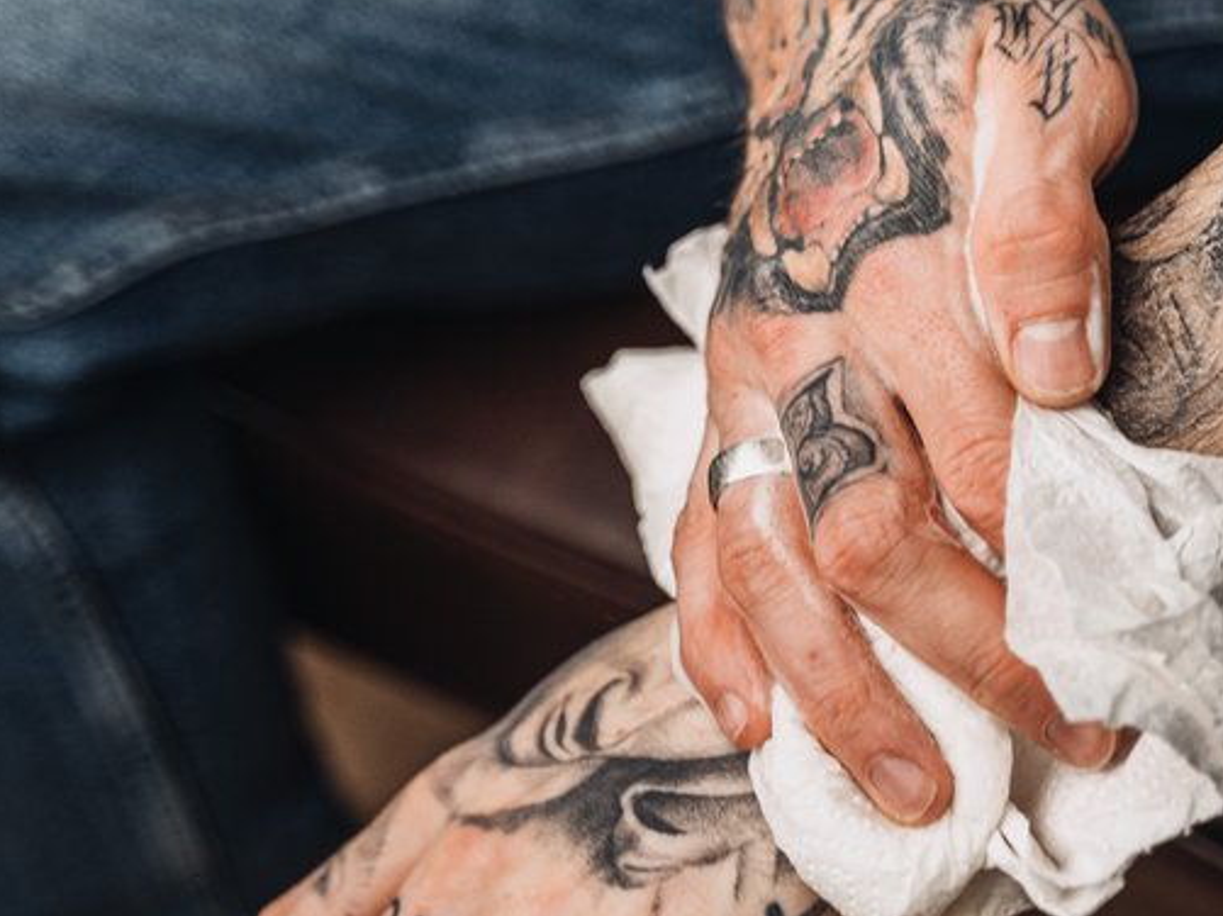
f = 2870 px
Report the depth value at the crumpled paper towel. Measure in inches. No need to be exact. Answer in JSON.
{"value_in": 21}

Is pixel (1026, 736) nearer to the camera than pixel (98, 54), or the other way round? Answer in JSON.
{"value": "pixel (1026, 736)"}

how far is pixel (98, 54) from the crumpled paper towel located at (1070, 612) in real life
Measure in inches. No need to be exact. Answer in JSON.
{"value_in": 14}

From this vantage point, how far off is pixel (471, 483)? Measure in inches. No need to be exact. Answer in JSON.
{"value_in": 29}

From the camera, how far is pixel (985, 685)? Measure in inches. No need to be exact. Answer in JSON.
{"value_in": 22}

